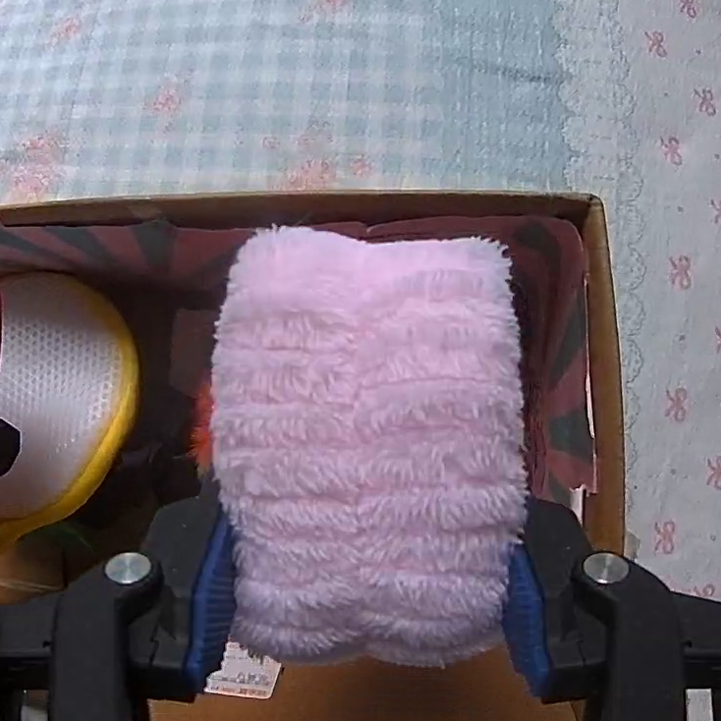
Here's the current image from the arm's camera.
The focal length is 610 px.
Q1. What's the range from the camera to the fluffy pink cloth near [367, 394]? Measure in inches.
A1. Approximately 3.4 inches.

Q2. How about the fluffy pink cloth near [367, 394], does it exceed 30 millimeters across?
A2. Yep.

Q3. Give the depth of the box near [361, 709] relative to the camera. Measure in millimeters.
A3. Approximately 159 millimeters.

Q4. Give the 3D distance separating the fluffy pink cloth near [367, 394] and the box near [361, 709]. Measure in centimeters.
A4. Approximately 13.7 centimeters.

